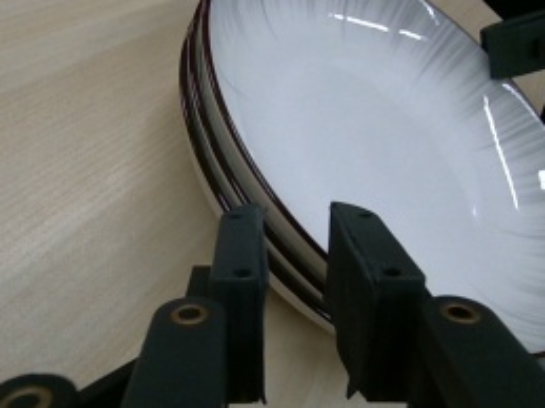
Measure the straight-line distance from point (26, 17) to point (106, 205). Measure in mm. 84mm
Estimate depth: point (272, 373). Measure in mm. 147mm
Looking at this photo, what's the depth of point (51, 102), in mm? 158mm
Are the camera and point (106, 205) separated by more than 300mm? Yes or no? No
